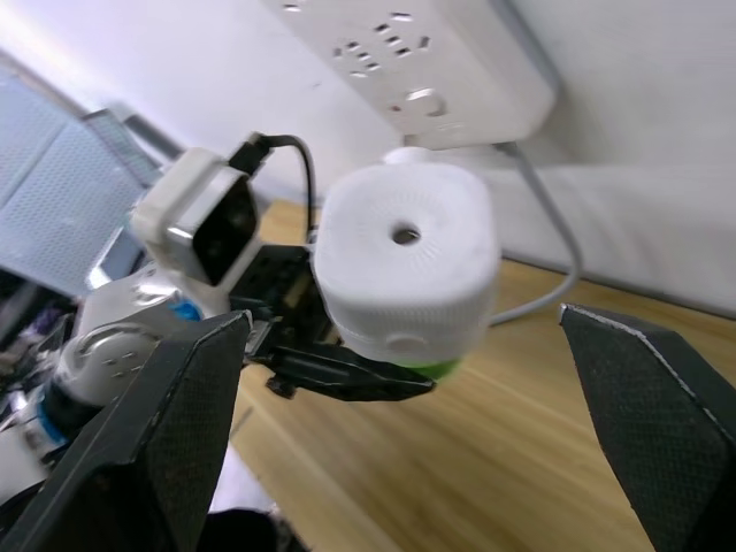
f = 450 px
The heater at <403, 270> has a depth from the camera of 5 in.
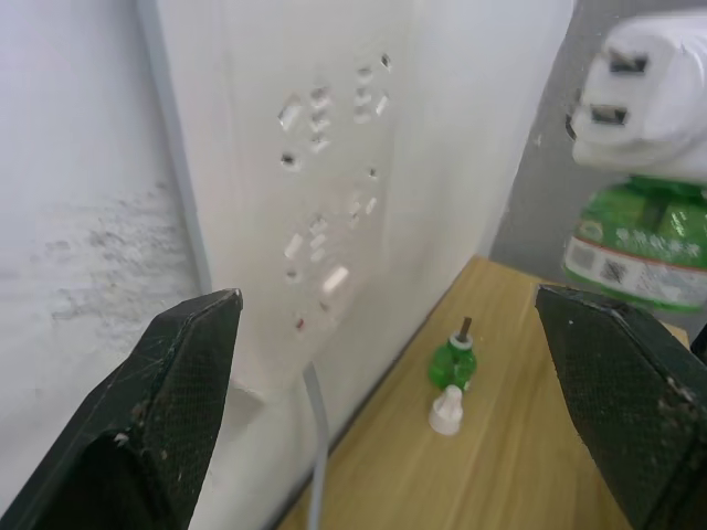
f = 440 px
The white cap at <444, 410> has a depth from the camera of 14 in.
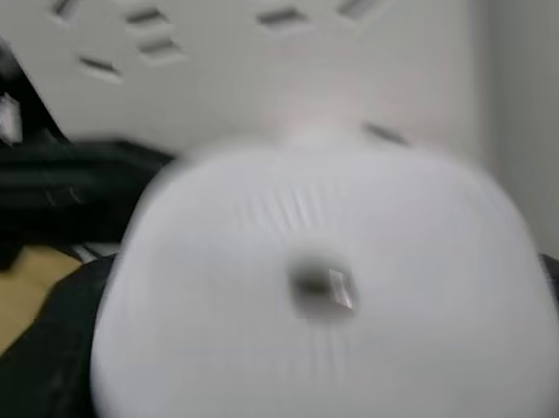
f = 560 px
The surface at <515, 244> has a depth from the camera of 3 in.
